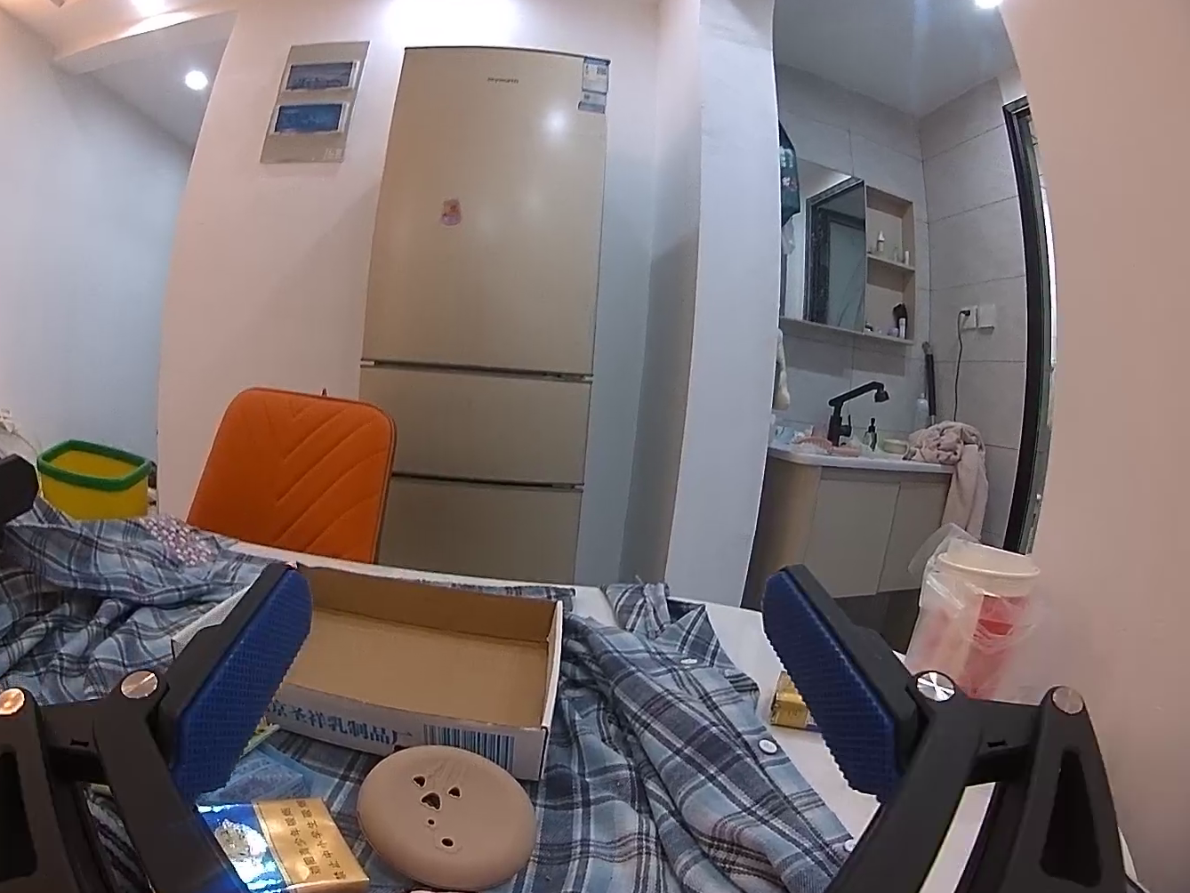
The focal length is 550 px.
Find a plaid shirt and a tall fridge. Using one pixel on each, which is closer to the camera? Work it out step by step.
Plaid shirt: at (683, 843), depth: about 19.3 cm
Tall fridge: at (481, 309), depth: about 118.7 cm
Compare the depths: 19.3 < 118.7
Closer: plaid shirt
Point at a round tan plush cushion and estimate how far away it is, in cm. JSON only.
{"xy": [441, 811], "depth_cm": 19.2}
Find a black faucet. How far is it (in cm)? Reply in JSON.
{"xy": [881, 398], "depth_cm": 157.0}
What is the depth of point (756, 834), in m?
0.174
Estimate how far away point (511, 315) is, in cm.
119.2
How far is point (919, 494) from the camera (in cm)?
135.5
